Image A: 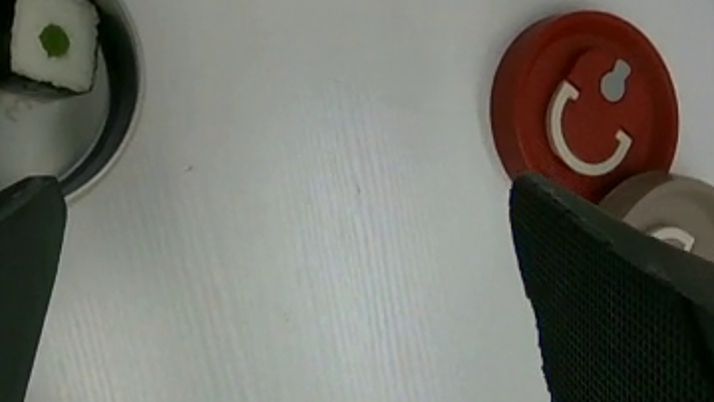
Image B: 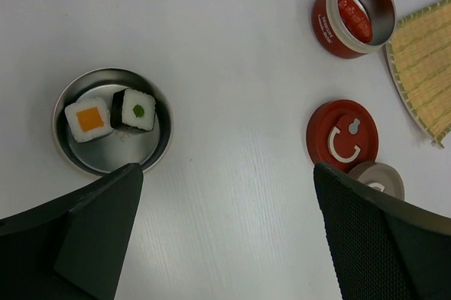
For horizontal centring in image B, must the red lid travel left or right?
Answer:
Left.
